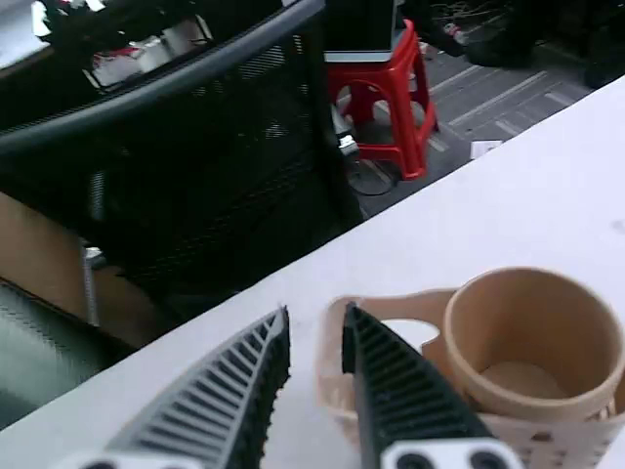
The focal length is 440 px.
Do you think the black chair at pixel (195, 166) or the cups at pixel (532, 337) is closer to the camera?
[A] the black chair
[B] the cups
B
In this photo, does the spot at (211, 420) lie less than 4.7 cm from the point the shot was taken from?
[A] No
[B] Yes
A
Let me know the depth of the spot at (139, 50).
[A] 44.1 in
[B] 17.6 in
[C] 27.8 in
A
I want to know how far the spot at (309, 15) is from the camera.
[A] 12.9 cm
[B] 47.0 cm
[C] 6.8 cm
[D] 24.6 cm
B
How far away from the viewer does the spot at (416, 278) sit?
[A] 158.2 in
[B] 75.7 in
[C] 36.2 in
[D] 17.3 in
D
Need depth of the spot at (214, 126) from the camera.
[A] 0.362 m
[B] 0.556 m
B
